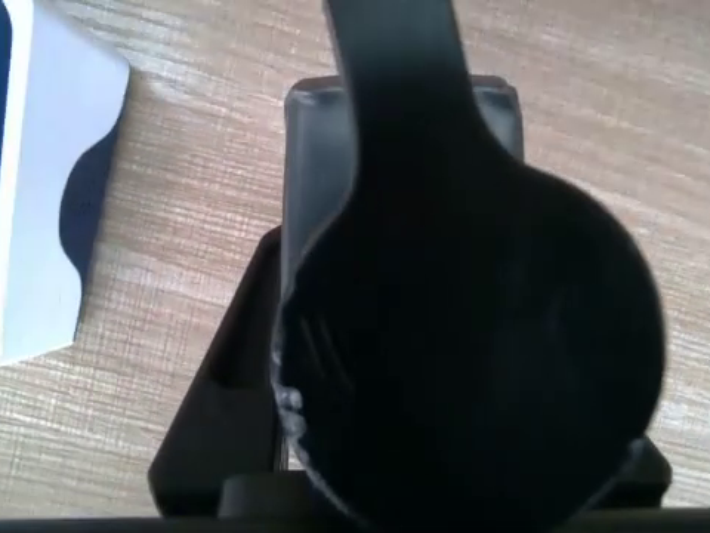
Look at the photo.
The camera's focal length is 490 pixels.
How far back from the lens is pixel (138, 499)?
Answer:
19.3 centimetres or so.
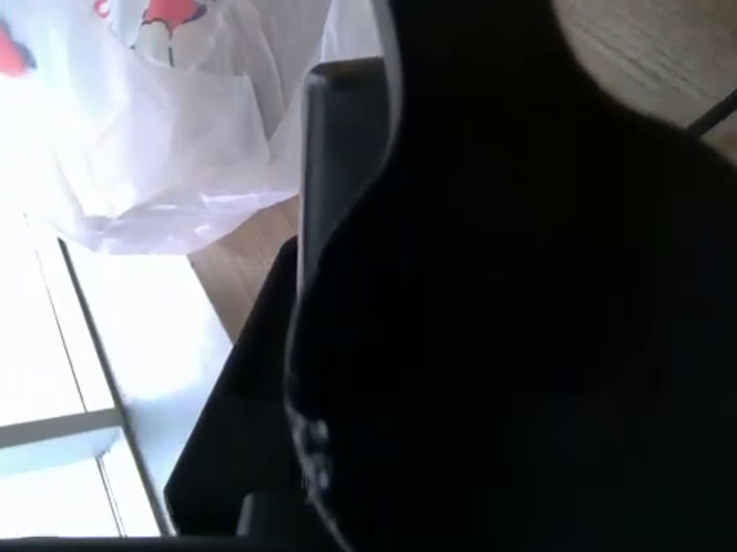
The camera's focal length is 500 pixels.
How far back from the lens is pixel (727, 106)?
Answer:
15.8 centimetres or so.
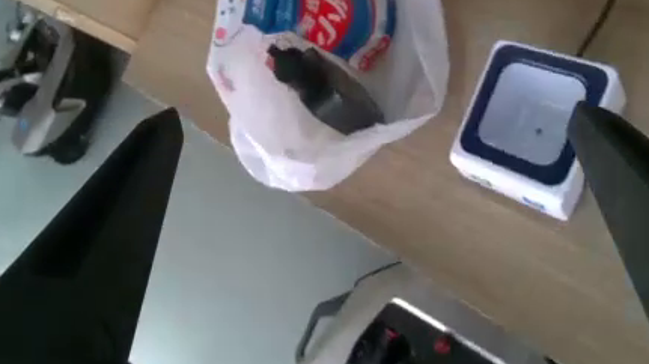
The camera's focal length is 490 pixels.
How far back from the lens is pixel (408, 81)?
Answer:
45.5 centimetres or so.
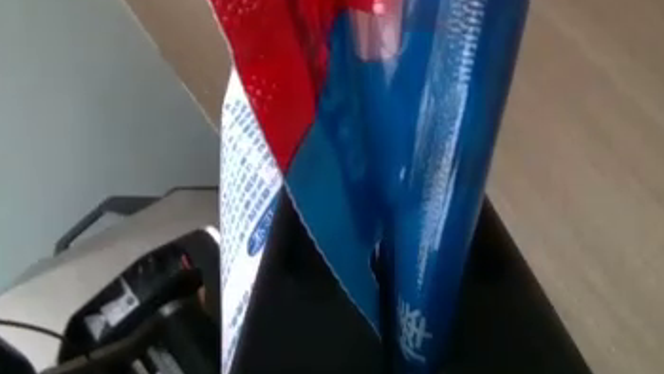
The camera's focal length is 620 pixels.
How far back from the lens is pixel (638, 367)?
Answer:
41.5 centimetres or so.
